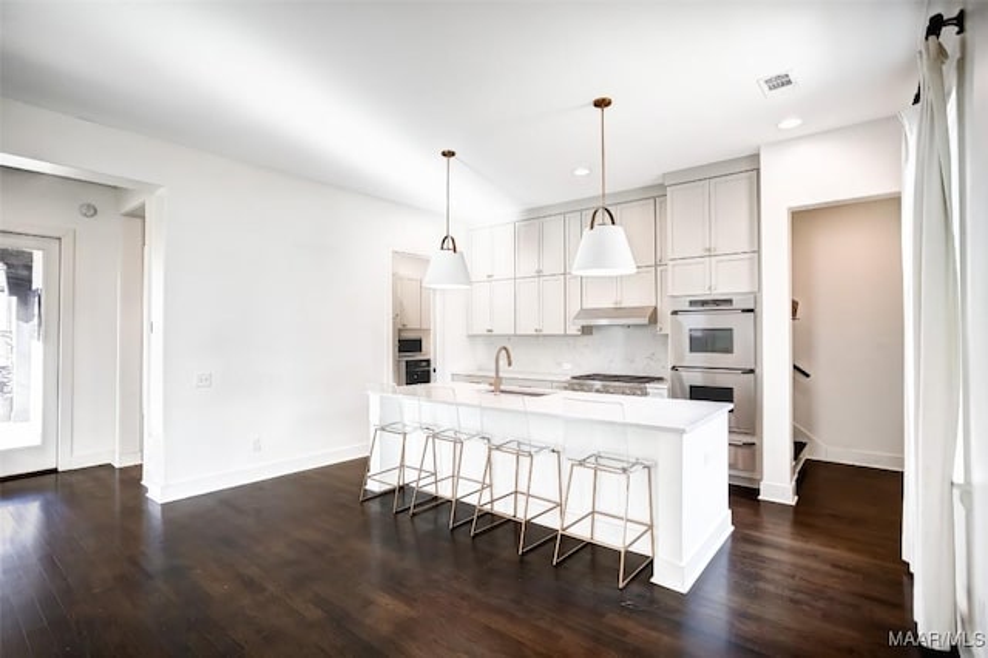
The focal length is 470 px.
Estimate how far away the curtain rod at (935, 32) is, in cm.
193.8
